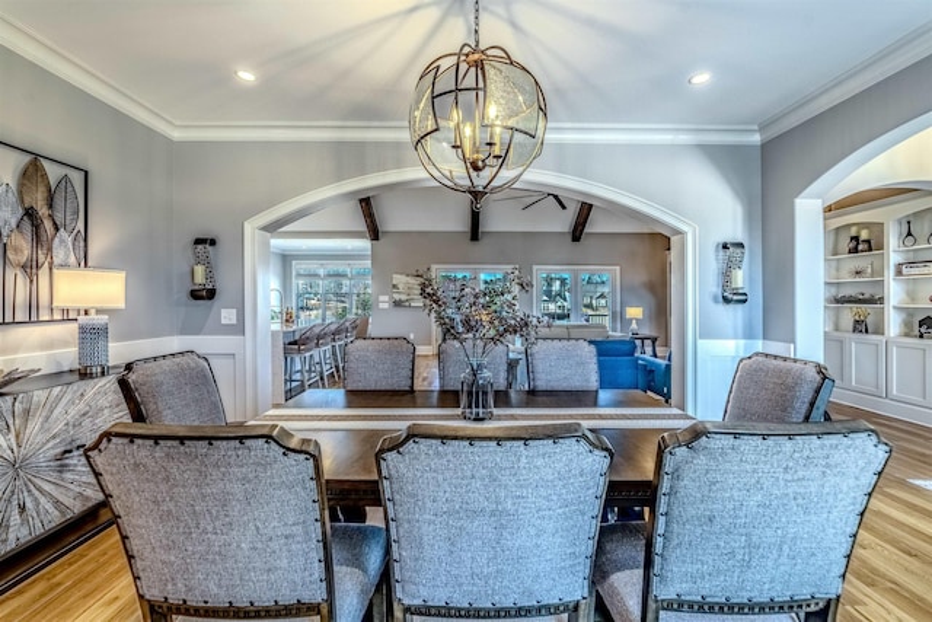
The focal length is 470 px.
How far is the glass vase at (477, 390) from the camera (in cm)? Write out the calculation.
Opposite edges: (477, 360), (477, 420)
Physical size: about 27.9 cm
Apparent size = 420 - 360 = 60 px
Depth = focal length * physical size / apparent size = 470 * 27.9 / 60 = 218.6 cm
